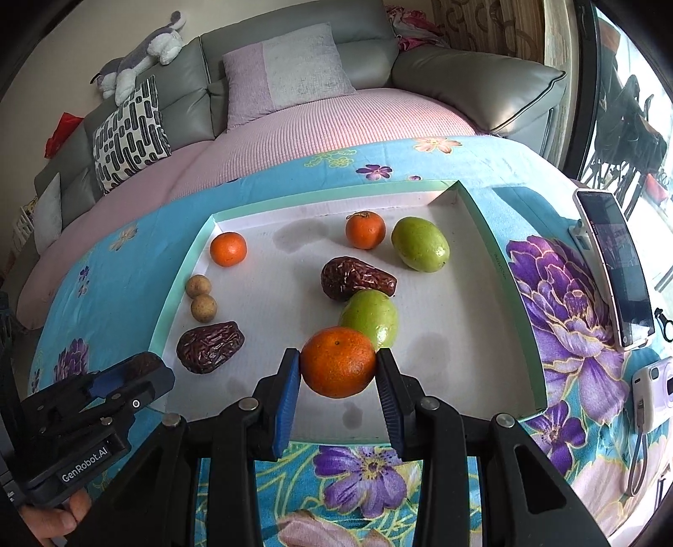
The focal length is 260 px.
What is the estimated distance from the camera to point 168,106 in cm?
69.7

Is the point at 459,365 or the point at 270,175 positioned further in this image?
the point at 270,175

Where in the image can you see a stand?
(594, 264)

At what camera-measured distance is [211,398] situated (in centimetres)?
17.5

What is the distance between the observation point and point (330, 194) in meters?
0.260

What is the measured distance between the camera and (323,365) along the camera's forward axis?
4.19 inches

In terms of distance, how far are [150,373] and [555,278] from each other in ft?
1.075

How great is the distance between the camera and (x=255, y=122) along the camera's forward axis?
0.606 meters

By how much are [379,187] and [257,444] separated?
250 millimetres

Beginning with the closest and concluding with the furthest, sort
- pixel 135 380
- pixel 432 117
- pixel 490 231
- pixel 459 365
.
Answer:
1. pixel 135 380
2. pixel 459 365
3. pixel 490 231
4. pixel 432 117

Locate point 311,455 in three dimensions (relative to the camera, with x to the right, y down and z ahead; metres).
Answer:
(-0.015, 0.107, 0.142)

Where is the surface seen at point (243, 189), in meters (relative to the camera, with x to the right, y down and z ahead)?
(-0.141, -0.155, 0.359)

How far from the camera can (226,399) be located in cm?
17.2

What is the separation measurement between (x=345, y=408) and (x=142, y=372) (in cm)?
14.0

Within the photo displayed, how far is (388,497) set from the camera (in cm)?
11.6

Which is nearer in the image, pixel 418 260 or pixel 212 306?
pixel 418 260

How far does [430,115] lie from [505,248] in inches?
15.72

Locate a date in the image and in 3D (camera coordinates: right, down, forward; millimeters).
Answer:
(356,278), at (15, -8, 182)

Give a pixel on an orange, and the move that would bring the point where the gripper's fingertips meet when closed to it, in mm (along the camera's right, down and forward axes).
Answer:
(339, 362), offset (1, -6, -23)

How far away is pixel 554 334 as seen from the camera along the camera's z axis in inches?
5.79
